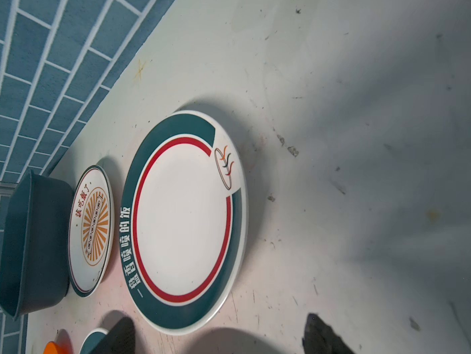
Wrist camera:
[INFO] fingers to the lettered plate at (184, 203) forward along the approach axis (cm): 13.4
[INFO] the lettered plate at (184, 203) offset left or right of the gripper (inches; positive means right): -1.1
